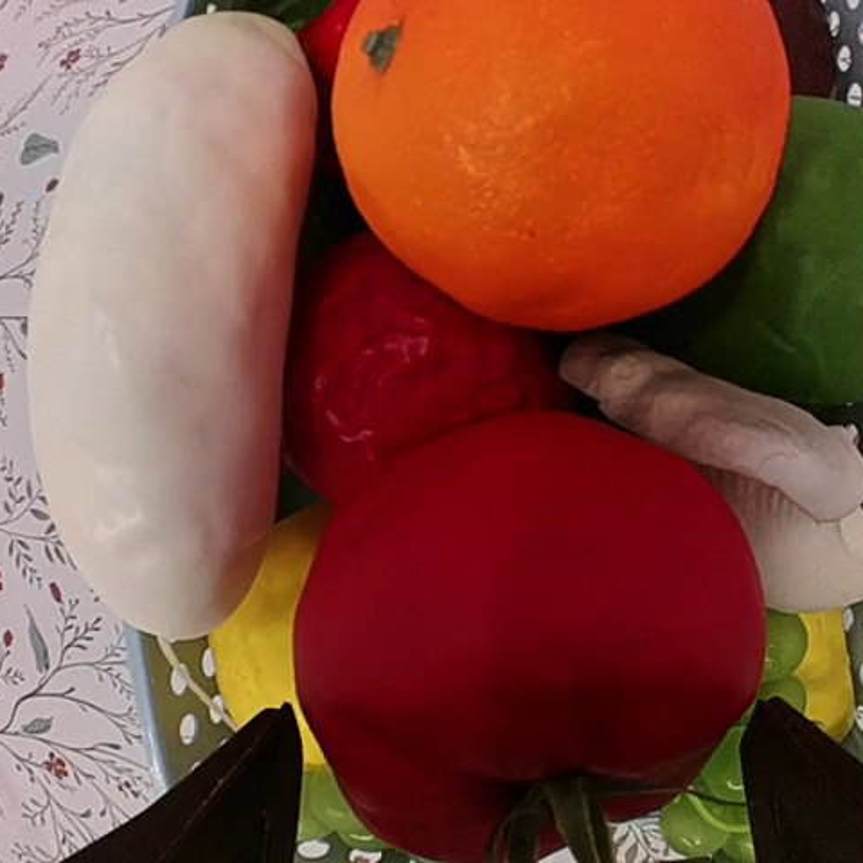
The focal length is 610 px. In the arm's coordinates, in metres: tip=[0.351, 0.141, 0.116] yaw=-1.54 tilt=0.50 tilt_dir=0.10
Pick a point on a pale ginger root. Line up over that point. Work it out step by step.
Pale ginger root: at (745, 452)
Spot straight below the gripper: (520, 741)
Gap right in the image ≈ 0.035 m
Gap up in the image ≈ 0.048 m
Image right, in the arm's axes = (cos(yaw), sin(yaw)) = (cos(-1.54), sin(-1.54)) = (0.031, -1.000)
Image up, in the arm's axes = (-sin(yaw), cos(yaw)) = (1.000, 0.031)
Move = gap right * image right + gap up * image up = 0.035 * (0.031, -1.000) + 0.048 * (1.000, 0.031) = (0.049, -0.034) m
Goal = tip + move = (0.351, 0.141) + (0.049, -0.034) = (0.400, 0.107) m
Distance to move = sqrt(0.049^2 + (-0.034)^2) = 0.060 m
Lined up to begin with (within 0.02 m)? 0.060 >= 0.02, so no
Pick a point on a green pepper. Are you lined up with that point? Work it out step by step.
Green pepper: at (829, 268)
Spot straight below the gripper: (520, 741)
Gap right in the image ≈ 0.060 m
Gap up in the image ≈ 0.082 m
Image right, in the arm's axes = (cos(yaw), sin(yaw)) = (cos(-1.54), sin(-1.54)) = (0.031, -1.000)
Image up, in the arm's axes = (-sin(yaw), cos(yaw)) = (1.000, 0.031)
Move = gap right * image right + gap up * image up = 0.060 * (0.031, -1.000) + 0.082 * (1.000, 0.031) = (0.084, -0.057) m
Goal = tip + move = (0.351, 0.141) + (0.084, -0.057) = (0.435, 0.084) m
Distance to move = sqrt(0.084^2 + (-0.057)^2) = 0.102 m
Lined up (within 0.02 m)? 0.102 >= 0.02, so no
